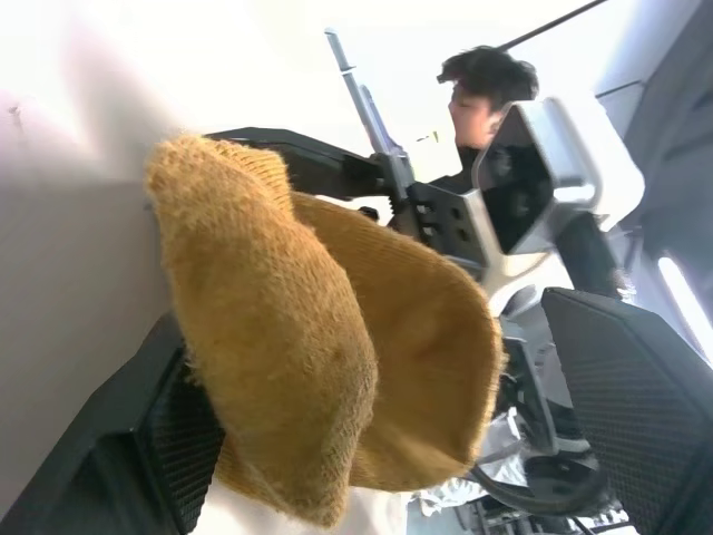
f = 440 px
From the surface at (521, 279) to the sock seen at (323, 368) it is 124 mm.
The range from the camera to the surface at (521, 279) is 164 mm.
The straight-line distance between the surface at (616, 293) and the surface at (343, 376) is 96 mm.
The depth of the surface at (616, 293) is 121 mm.
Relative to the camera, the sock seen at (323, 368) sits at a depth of 60 mm.
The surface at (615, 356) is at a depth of 72 mm.
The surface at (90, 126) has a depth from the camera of 115 mm.
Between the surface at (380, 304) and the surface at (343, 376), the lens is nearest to the surface at (343, 376).
